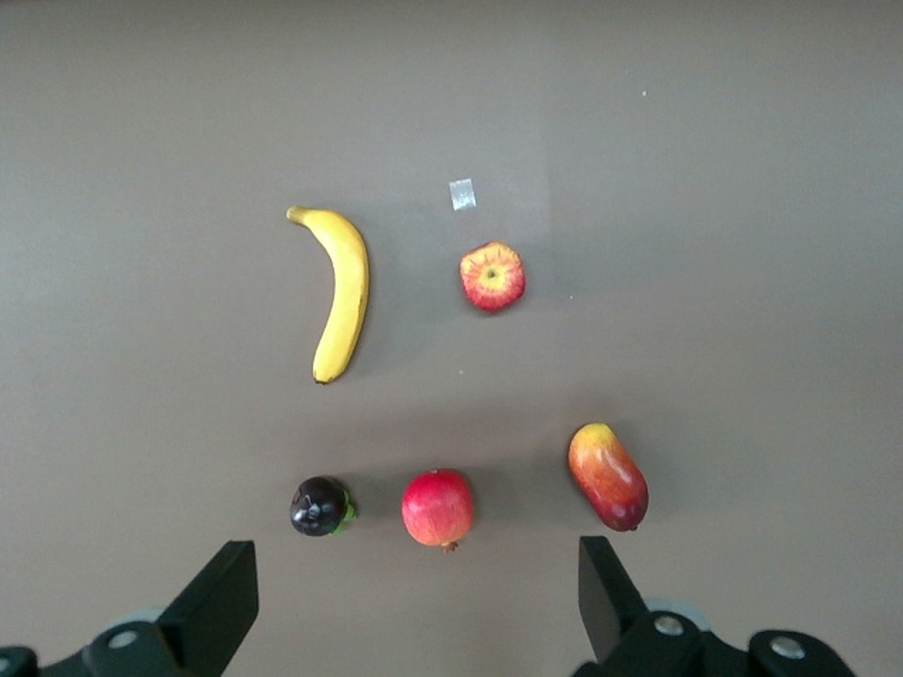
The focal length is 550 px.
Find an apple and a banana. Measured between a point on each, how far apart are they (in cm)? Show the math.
Apple: pixel (494, 278), depth ≈ 53.5 cm
Banana: pixel (333, 232), depth ≈ 56.6 cm
Difference in the image plane ≈ 17.2 cm
Depth difference = 56.6 - 53.5 = 3.1 cm
Total distance = sqrt(difference in the image plane^2 + depth difference^2) = sqrt(17.2^2 + 3.1^2) = 17.5 cm
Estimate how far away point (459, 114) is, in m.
0.57
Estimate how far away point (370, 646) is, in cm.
64.4
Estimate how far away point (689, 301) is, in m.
0.59
